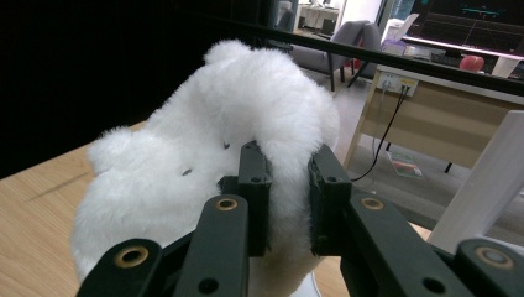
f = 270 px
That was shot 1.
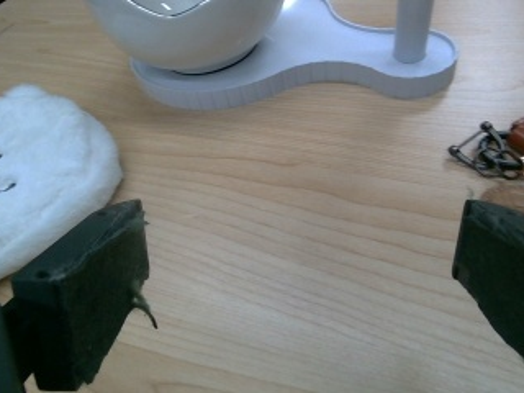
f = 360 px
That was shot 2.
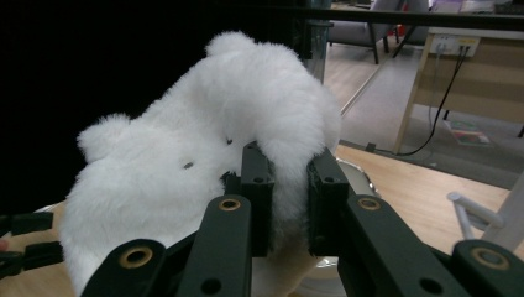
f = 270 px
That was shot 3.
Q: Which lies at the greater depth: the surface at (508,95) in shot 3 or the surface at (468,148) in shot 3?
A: the surface at (468,148) in shot 3
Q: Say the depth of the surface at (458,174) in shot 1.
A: roughly 1.86 m
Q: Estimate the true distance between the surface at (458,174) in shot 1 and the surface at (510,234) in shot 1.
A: roughly 0.53 m
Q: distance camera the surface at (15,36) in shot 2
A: roughly 0.40 m
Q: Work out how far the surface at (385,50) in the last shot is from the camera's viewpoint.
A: roughly 3.31 m
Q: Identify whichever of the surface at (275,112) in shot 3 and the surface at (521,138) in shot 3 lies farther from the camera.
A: the surface at (521,138) in shot 3
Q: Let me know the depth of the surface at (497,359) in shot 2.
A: roughly 0.13 m
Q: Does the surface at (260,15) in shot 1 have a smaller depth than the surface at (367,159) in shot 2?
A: nope
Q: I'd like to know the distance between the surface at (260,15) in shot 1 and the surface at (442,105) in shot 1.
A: roughly 1.13 m
